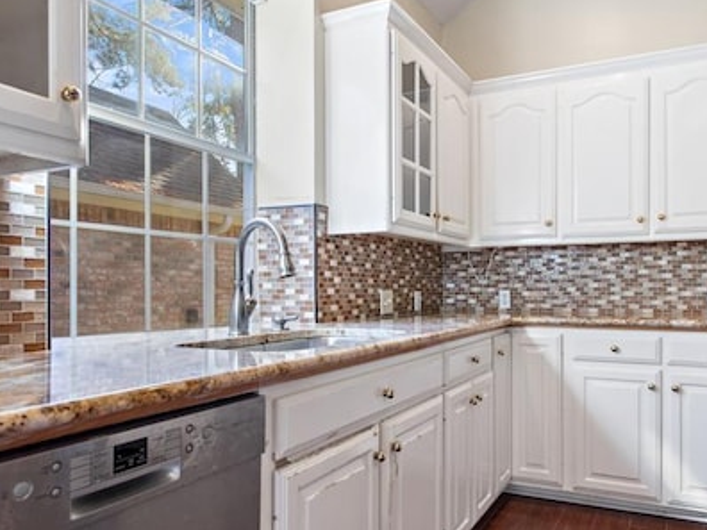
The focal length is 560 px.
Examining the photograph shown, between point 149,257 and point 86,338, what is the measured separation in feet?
1.17

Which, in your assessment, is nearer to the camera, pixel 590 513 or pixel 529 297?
pixel 590 513

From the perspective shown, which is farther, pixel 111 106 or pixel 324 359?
pixel 111 106

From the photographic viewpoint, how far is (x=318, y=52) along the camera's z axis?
2487 mm

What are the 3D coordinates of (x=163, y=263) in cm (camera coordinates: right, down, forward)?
(-66, 0, 209)

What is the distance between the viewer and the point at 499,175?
3.13m

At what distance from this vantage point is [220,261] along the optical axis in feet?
7.59

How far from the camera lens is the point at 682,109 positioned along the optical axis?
104 inches

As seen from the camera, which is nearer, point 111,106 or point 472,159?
point 111,106

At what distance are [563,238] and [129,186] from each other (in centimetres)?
210

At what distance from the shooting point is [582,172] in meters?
2.89

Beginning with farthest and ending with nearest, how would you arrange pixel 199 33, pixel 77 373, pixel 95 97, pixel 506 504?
pixel 506 504 → pixel 199 33 → pixel 95 97 → pixel 77 373

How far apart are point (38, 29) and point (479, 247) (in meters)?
2.46

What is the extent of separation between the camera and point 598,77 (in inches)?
112

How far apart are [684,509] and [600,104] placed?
6.71 feet

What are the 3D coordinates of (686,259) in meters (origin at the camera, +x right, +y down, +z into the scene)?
(1.83, -0.03, 2.86)

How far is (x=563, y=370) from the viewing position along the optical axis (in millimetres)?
2615

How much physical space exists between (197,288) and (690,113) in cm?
243

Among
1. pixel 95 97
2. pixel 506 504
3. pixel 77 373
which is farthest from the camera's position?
pixel 506 504

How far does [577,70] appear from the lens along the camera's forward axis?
290cm

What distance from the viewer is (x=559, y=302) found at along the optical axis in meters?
3.20

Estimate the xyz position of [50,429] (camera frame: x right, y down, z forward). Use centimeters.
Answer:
(-40, 22, 80)

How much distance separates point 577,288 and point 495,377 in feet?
3.24
